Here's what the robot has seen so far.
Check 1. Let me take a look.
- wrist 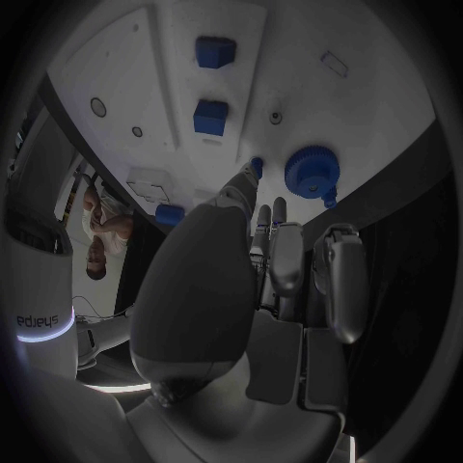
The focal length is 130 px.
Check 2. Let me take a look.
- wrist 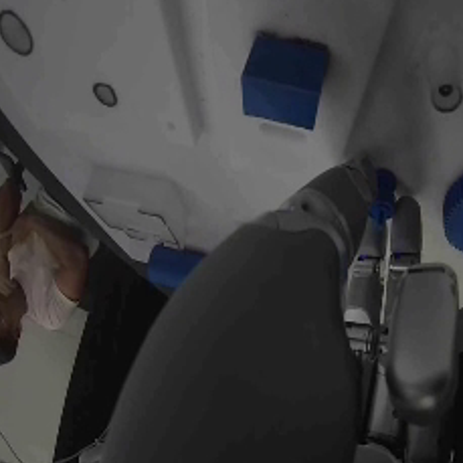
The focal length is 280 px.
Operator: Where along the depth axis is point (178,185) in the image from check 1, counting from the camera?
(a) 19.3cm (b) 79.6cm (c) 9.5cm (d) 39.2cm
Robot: (a)
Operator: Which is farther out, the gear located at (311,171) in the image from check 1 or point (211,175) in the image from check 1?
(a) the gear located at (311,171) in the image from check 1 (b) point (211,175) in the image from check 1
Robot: (b)
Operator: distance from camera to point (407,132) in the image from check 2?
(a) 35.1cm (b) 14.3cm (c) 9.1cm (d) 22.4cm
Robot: (c)
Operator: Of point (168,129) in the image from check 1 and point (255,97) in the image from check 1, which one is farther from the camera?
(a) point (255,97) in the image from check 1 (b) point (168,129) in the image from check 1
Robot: (b)
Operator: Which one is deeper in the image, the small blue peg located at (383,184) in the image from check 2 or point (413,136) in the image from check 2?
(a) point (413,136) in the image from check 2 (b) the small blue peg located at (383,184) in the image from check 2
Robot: (b)
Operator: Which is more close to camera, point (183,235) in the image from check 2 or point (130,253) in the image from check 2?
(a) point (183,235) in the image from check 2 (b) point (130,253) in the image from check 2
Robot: (a)
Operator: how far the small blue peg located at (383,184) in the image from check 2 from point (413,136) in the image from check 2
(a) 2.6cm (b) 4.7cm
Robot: (a)
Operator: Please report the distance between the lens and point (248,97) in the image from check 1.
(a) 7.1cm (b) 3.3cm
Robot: (a)
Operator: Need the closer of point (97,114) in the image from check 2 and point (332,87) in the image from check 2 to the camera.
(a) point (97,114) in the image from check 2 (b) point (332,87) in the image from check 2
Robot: (b)
